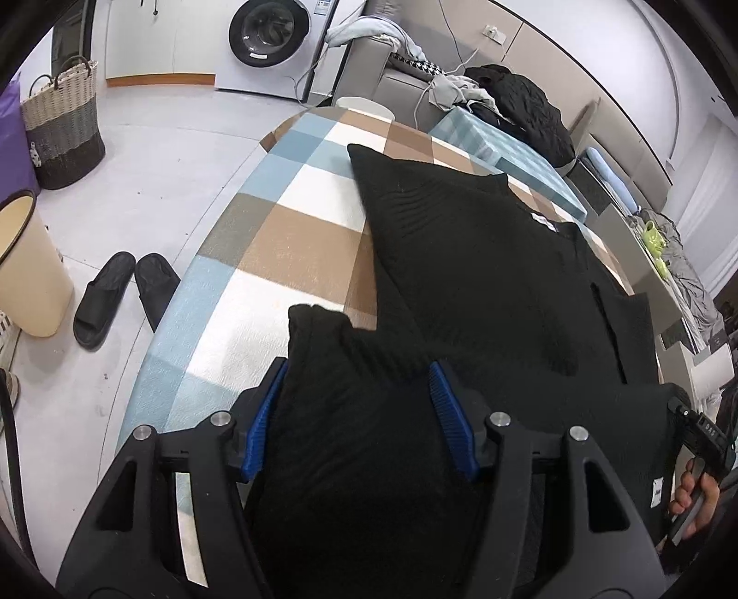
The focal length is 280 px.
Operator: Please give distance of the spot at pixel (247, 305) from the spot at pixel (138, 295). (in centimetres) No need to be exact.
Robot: Around 80 cm
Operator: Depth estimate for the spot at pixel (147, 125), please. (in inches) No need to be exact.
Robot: Around 47 in
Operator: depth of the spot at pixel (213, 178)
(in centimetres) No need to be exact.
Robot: Around 108 cm
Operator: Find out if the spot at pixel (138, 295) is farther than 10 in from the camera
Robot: Yes
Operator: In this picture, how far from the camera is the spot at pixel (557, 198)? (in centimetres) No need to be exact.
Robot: Around 103 cm
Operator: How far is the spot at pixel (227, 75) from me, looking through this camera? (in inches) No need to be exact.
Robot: Around 62 in
